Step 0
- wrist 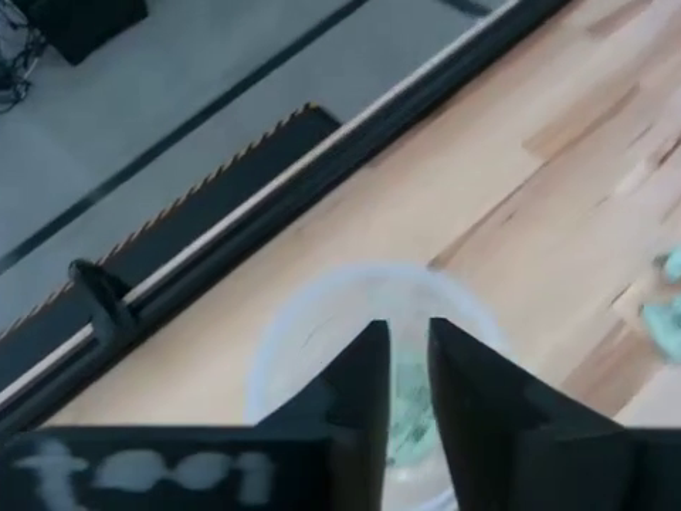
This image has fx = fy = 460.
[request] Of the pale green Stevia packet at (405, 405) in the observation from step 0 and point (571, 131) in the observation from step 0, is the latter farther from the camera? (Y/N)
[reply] Y
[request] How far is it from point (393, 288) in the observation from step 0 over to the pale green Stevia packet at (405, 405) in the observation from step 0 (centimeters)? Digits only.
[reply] 7.3
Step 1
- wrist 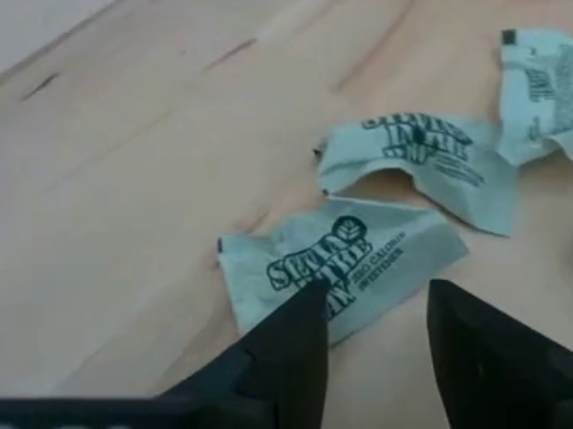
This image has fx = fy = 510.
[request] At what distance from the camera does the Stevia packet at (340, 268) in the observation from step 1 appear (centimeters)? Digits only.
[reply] 11.8
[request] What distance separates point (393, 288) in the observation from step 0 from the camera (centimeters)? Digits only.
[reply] 29.0
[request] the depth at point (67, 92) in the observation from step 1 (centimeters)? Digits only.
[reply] 15.6
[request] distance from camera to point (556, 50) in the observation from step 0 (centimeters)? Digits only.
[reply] 35.4
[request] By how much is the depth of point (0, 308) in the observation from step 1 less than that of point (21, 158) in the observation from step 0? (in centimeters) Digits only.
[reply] 190.2
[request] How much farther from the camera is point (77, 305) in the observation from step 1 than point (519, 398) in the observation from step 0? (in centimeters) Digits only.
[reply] 5.8
